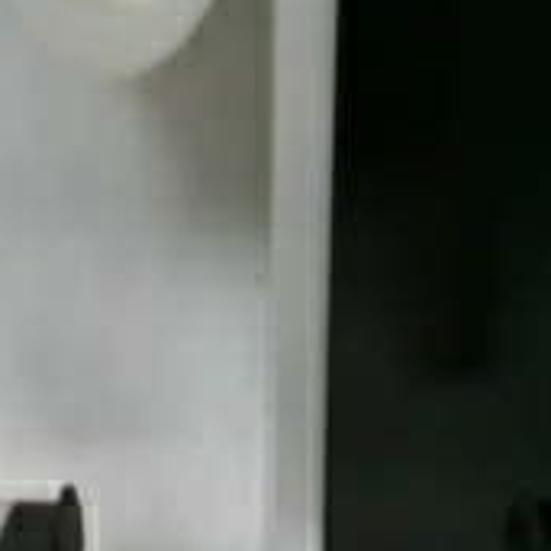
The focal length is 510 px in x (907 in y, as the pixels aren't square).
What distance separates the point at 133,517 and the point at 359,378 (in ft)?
0.153

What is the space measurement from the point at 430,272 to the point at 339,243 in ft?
0.057

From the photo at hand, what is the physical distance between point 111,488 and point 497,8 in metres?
0.085

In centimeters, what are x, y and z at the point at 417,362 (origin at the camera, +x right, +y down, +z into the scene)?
(2.7, 0.9, 10.0)

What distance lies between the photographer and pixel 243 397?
9.5 centimetres

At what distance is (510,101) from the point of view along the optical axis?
90 millimetres

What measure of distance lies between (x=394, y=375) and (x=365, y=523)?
2.0 cm

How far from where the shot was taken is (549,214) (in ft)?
0.312

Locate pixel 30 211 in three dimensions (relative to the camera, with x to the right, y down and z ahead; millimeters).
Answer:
(-42, -6, 86)

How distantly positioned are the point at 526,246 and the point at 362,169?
3.2cm

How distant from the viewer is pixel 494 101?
0.090 metres

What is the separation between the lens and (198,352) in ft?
0.306

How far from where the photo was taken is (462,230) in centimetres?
9.5

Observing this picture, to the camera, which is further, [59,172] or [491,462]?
[491,462]

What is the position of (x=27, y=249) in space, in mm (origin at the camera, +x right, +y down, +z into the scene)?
(-43, -3, 88)

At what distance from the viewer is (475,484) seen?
0.350 feet

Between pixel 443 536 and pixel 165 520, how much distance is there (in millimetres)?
58

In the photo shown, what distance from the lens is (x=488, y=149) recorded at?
0.301ft

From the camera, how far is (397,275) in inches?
3.77
